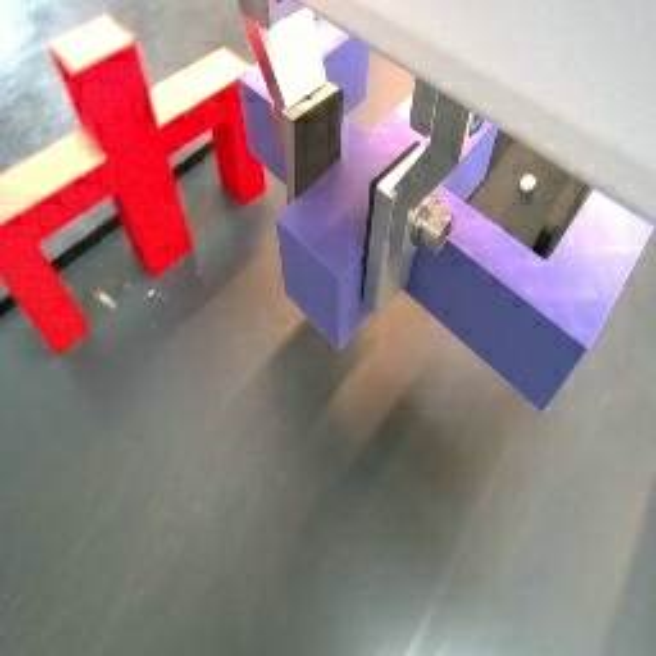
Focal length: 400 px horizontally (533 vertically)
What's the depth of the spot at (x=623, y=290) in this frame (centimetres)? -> 24.1 centimetres
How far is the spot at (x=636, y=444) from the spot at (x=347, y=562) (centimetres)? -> 14.9 centimetres
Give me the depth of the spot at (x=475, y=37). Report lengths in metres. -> 0.063 metres
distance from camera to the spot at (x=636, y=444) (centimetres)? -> 19.5 centimetres
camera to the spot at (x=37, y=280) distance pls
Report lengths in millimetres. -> 200 millimetres
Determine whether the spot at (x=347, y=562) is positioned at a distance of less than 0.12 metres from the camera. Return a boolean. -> False
